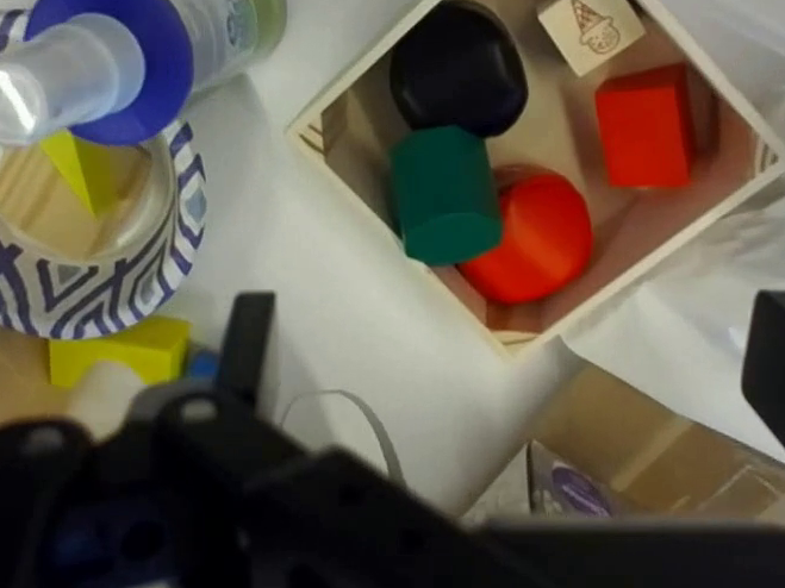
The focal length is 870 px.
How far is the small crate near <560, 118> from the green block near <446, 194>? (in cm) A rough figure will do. 8 centimeters
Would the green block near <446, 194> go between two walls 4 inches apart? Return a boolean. true
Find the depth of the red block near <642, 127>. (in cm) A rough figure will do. 35 centimeters
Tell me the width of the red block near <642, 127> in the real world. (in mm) 36 millimeters
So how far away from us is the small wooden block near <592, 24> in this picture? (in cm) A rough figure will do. 34 centimeters
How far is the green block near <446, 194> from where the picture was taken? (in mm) 317 millimeters
